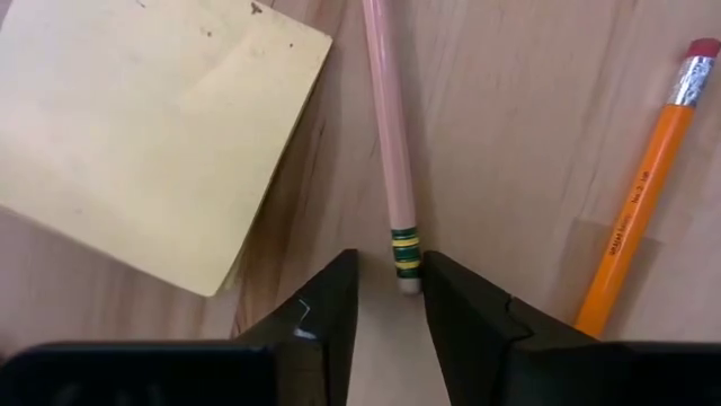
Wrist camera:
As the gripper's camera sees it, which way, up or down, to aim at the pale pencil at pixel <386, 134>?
It's up.
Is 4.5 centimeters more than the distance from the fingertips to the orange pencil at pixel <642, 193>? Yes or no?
no
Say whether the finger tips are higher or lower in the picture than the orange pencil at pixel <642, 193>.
The finger tips are lower in the picture.
